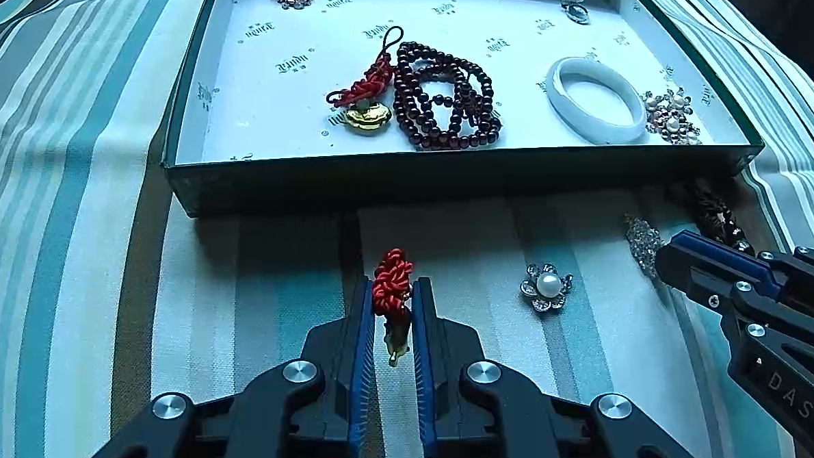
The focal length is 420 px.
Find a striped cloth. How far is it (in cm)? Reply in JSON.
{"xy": [125, 302], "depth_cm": 13.8}
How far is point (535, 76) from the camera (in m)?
0.24
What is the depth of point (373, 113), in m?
0.20
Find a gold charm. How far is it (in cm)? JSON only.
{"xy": [368, 120], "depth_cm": 19.6}
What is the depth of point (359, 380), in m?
0.08
